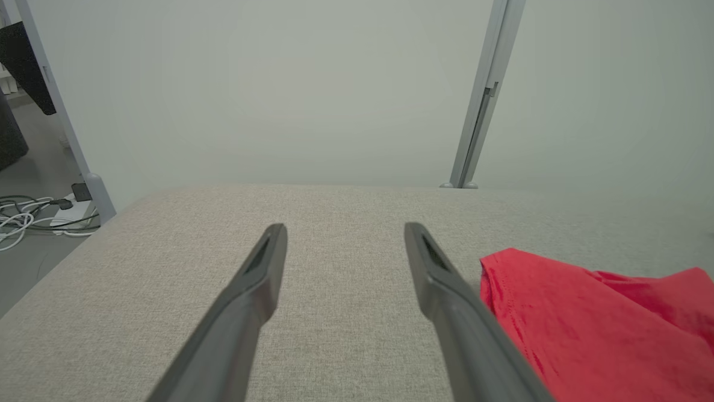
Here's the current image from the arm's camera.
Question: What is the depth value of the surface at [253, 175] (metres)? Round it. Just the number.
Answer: 0.80

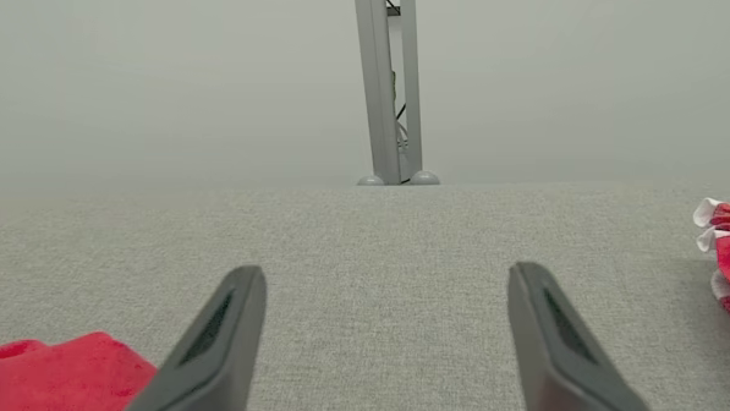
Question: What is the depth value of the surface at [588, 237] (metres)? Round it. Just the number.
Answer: 0.40

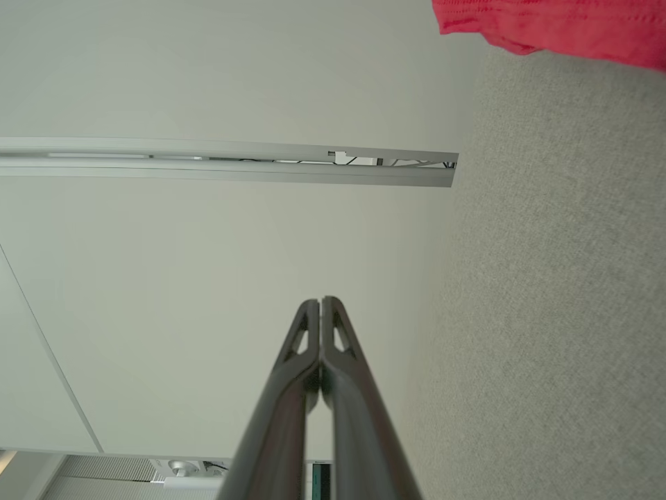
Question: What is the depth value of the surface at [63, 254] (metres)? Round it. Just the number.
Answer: 0.78

